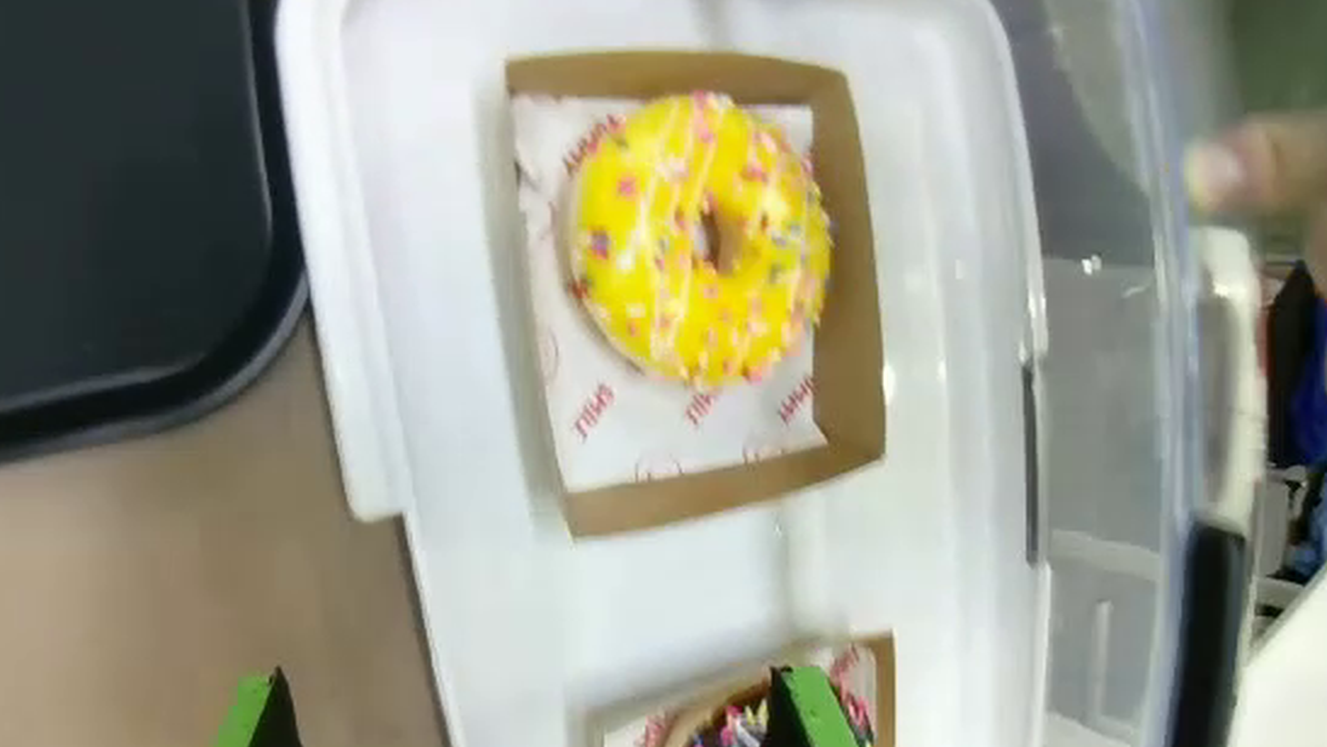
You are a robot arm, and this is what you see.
Q1. how far away is the black tray from the camera in this shot
A1. 8.7 inches

Q2. How wide must the gripper open to fit around the yellow donut?
A2. 3.5 inches

